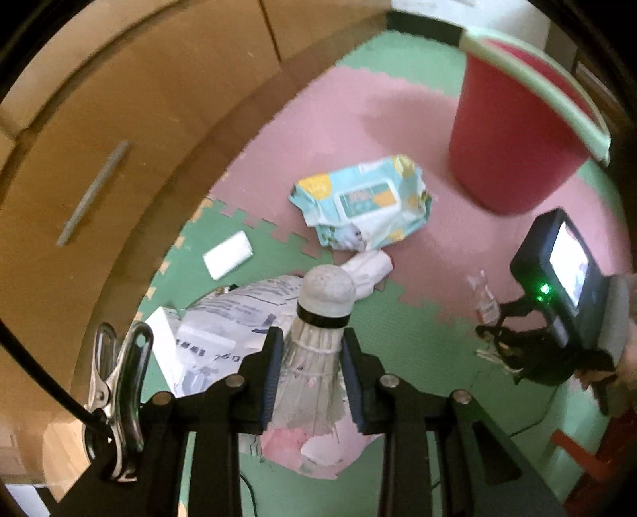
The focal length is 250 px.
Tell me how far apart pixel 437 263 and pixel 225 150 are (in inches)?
16.33

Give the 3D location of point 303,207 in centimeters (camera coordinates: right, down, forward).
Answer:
(-0.7, -9.1, 34.4)

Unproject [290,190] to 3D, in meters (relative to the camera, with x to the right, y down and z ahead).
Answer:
(-0.030, -0.135, 0.390)

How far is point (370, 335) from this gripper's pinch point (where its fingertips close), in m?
0.195

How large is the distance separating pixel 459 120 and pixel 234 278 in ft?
1.397

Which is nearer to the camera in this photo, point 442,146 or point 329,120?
point 442,146

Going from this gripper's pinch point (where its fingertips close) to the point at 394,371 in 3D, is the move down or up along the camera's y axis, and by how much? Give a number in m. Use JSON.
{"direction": "down", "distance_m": 0.094}

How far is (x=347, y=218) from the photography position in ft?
1.101

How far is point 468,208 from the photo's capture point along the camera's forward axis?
322 mm

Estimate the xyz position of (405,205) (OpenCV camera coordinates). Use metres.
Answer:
(0.138, -0.093, 0.318)

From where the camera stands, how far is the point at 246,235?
0.372 meters

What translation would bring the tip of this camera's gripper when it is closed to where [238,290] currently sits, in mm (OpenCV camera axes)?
(-85, -12, 157)

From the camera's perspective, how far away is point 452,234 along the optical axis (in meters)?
0.316

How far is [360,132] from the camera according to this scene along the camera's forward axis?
0.406m

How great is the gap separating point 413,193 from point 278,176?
0.229m

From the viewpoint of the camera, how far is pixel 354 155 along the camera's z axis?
1.277ft

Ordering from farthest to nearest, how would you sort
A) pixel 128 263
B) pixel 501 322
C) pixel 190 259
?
pixel 190 259
pixel 128 263
pixel 501 322

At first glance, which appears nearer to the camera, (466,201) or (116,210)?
(116,210)

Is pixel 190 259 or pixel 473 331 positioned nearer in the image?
pixel 473 331

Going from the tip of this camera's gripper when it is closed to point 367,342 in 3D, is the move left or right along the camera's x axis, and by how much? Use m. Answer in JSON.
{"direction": "right", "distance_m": 0.077}

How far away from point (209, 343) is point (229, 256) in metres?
0.153

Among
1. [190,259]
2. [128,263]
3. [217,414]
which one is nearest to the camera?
[217,414]

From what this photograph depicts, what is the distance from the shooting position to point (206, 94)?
26.7 cm

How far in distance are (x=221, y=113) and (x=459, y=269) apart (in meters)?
0.434

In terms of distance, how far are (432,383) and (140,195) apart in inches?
18.46

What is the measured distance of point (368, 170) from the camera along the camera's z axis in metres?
0.355

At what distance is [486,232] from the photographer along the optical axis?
1.001ft
